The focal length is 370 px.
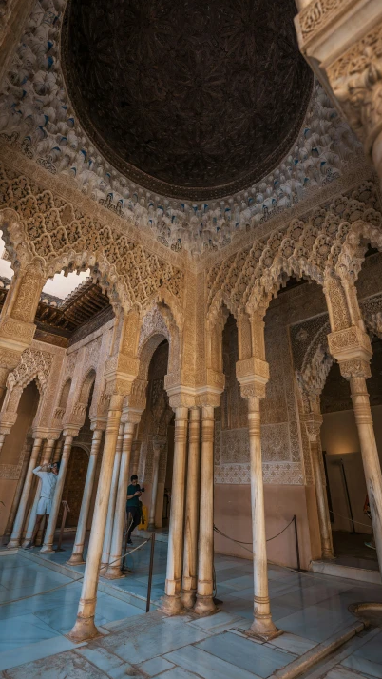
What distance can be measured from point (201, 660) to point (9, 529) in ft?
29.8

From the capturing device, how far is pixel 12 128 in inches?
156

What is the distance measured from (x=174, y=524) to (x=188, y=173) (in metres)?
4.92

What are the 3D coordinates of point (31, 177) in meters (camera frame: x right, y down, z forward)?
(-1.87, -1.91, 4.26)

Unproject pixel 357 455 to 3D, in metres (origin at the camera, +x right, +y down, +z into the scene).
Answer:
(5.02, 3.48, 11.10)

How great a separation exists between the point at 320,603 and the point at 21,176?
6312mm

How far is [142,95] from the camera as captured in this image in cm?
486

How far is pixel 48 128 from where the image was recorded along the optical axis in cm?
415

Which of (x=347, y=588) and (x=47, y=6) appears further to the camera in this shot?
(x=347, y=588)

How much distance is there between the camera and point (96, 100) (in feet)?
15.1

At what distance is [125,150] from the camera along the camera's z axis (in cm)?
503

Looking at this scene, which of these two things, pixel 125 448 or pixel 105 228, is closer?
pixel 105 228

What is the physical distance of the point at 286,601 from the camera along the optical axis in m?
4.77

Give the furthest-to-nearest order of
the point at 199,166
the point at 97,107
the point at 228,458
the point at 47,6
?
the point at 228,458 → the point at 199,166 → the point at 97,107 → the point at 47,6

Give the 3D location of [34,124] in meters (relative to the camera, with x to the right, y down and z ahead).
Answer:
(-1.76, -2.44, 4.06)

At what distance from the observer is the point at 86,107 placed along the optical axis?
14.7 ft

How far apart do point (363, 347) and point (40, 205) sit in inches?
159

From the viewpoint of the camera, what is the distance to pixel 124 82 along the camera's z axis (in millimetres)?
4703

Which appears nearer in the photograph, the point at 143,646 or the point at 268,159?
the point at 143,646

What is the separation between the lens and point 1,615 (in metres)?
4.40

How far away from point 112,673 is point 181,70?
641 cm

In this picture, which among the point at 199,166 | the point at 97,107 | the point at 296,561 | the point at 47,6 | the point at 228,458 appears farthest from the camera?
the point at 228,458

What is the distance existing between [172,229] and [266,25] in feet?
9.01
